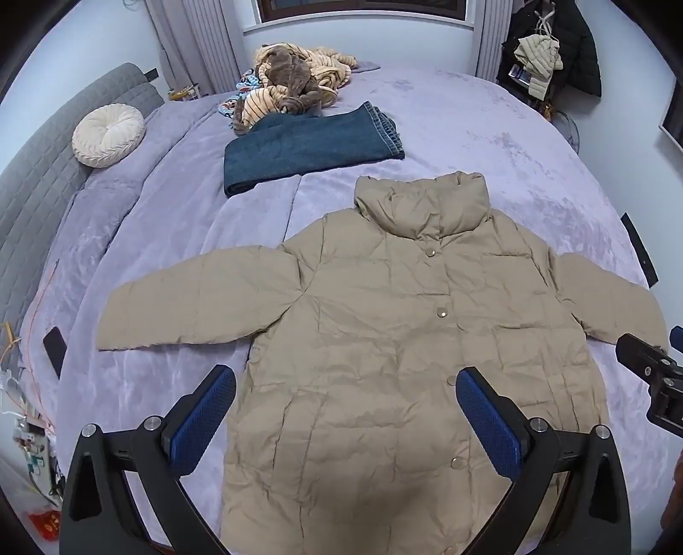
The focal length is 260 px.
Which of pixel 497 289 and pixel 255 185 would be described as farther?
pixel 255 185

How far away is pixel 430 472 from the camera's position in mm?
233

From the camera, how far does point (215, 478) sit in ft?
0.856

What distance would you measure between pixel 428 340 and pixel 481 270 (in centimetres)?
15.1

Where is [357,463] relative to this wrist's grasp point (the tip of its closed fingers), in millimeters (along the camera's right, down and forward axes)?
(16, 159, 117)

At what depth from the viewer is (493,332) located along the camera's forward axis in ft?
1.052

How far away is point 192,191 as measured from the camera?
532 millimetres

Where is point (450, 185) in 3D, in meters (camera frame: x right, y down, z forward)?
(0.195, -0.192, 0.422)

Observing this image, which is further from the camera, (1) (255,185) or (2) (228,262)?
(1) (255,185)

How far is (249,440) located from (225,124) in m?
0.882

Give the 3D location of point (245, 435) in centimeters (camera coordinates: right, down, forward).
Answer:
(-11.9, 17.6, 26.7)

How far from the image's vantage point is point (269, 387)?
308mm

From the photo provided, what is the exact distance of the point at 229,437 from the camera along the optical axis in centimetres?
27.1

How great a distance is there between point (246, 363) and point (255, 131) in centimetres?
57.6

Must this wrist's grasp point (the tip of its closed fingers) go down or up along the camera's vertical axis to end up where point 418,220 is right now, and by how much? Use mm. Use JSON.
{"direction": "up", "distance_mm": 146}

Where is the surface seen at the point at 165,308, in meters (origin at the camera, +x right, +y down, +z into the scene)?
(-0.293, 0.030, 0.360)

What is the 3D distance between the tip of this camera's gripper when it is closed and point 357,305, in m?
0.234

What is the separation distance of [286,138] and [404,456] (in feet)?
2.258

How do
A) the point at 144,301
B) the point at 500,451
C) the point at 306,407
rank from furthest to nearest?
the point at 144,301, the point at 306,407, the point at 500,451

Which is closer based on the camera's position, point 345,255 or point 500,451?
point 500,451

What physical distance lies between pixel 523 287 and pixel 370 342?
10.16 inches

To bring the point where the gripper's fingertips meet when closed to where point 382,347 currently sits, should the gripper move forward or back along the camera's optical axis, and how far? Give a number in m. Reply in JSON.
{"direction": "forward", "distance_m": 0.195}

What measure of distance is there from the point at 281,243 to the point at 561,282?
1.652 ft

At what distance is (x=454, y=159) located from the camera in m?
0.546

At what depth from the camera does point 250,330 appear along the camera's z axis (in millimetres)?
342

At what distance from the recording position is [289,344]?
336mm

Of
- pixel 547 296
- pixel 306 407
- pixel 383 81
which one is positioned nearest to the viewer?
pixel 306 407
